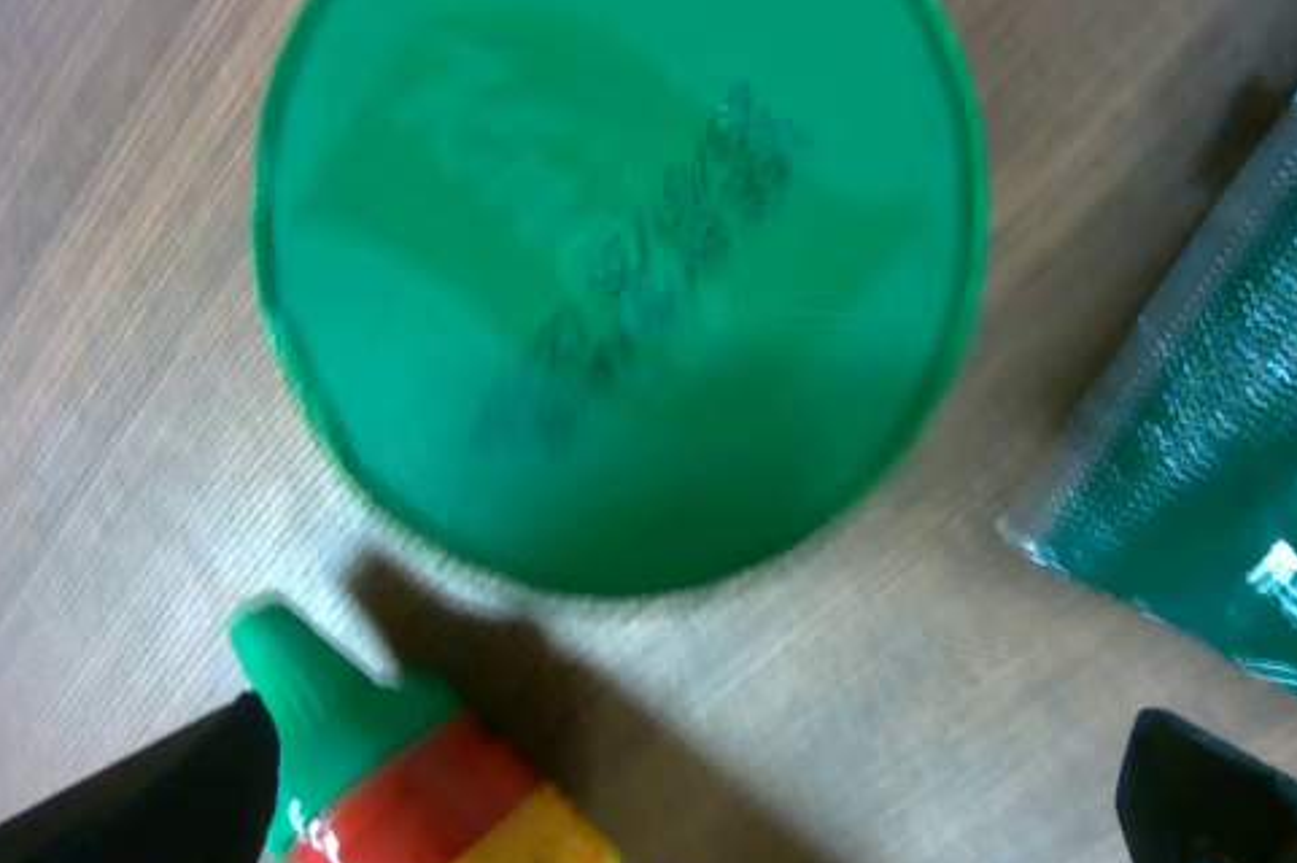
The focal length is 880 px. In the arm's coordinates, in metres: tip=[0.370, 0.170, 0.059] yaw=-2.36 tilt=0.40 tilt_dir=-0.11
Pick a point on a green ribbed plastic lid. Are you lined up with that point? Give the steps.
Green ribbed plastic lid: at (626, 219)
Going straight down, the gripper lands at: (797, 576)
Offset right in the picture ≈ -0.007 m
Offset up in the picture ≈ 0.057 m
Picture right, in the arm's axes = (cos(yaw), sin(yaw)) = (cos(-2.36), sin(-2.36)) = (-0.710, -0.704)
Picture up, in the arm's axes = (-sin(yaw), cos(yaw)) = (0.704, -0.710)
Move = offset right × picture right + offset up × picture up = -0.007 × (-0.710, -0.704) + 0.057 × (0.704, -0.710) = (0.045, -0.036) m
Target = tip + move = (0.370, 0.170) + (0.045, -0.036) = (0.415, 0.134) m
Length of the move = √(0.045² + (-0.036)²) = 0.058 m
Lined up (within 0.02 m)? 0.058 ≥ 0.02, so no
